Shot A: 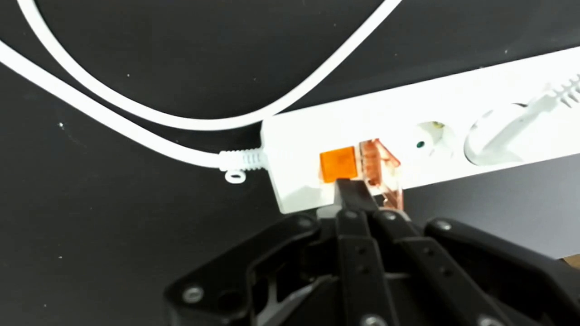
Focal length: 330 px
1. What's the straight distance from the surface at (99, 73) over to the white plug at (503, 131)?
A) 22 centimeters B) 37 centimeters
A
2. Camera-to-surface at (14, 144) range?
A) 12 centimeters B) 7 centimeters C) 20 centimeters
C
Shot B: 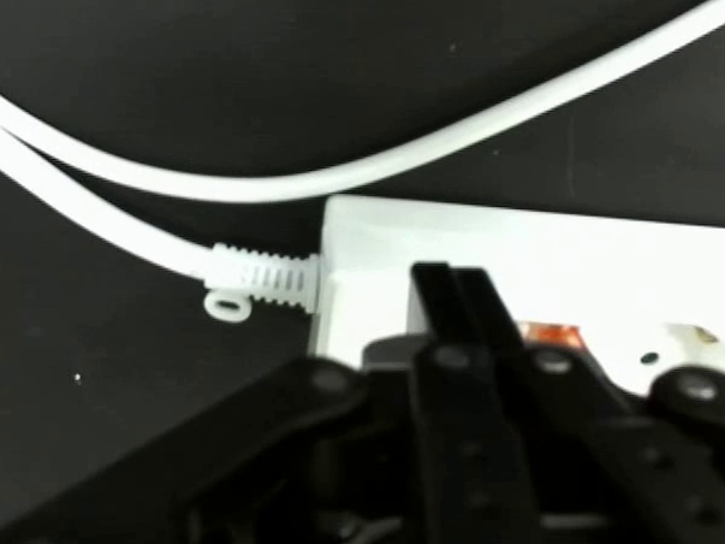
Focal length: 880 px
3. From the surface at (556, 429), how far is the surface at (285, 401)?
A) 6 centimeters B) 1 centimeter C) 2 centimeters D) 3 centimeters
D
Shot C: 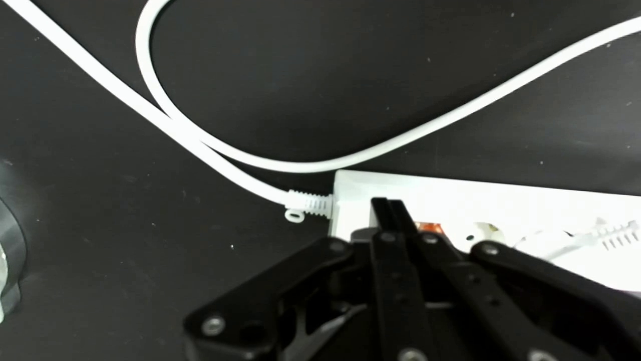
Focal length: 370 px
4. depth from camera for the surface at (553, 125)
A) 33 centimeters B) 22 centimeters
B
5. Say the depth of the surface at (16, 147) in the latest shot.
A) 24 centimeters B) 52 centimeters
A
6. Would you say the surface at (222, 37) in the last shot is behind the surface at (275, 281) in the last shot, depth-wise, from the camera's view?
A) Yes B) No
A
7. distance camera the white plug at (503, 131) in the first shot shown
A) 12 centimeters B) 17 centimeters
B
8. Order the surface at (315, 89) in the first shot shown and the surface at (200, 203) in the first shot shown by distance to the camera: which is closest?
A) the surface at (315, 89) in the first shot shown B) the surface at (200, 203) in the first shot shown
A
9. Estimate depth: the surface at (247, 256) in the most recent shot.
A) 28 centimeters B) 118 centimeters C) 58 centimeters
A
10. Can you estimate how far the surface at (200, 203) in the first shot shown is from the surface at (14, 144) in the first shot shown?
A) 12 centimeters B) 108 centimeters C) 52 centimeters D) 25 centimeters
A
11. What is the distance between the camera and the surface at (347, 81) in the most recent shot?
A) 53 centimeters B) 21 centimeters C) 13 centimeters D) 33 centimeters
B
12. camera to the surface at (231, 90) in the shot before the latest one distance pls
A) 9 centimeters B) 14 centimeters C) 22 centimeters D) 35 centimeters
C
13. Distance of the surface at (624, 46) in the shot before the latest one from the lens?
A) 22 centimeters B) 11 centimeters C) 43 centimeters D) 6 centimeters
A
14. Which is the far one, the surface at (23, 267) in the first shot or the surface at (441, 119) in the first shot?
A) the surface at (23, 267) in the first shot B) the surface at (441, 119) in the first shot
A
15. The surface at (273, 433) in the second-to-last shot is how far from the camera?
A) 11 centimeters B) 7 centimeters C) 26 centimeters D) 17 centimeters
A
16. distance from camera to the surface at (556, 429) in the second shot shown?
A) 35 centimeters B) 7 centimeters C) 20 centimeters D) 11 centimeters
D
